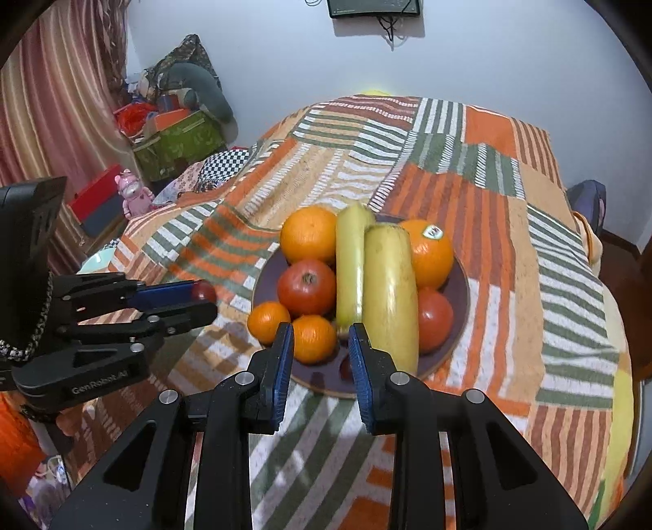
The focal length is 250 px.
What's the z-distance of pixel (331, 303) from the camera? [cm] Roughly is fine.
20 centimetres
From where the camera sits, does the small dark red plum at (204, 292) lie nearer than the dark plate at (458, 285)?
yep
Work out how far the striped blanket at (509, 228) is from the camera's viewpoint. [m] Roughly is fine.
0.25 metres
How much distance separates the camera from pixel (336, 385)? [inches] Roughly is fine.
7 inches
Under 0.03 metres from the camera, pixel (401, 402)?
nope
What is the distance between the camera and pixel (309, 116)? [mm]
424 millimetres
